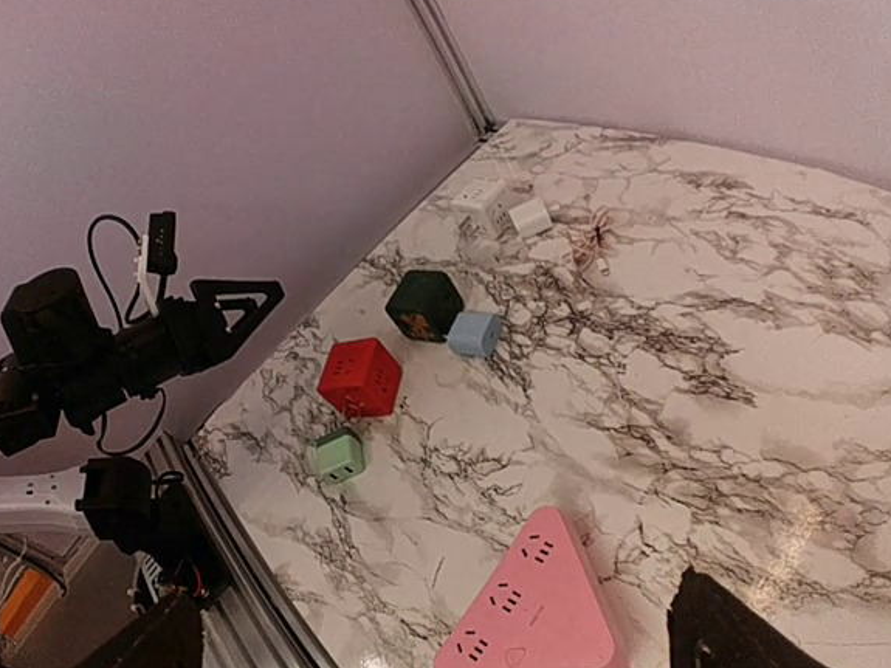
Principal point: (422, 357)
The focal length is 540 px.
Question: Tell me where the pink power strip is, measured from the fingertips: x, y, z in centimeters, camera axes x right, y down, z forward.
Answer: (7.5, 12.8, 22.5)

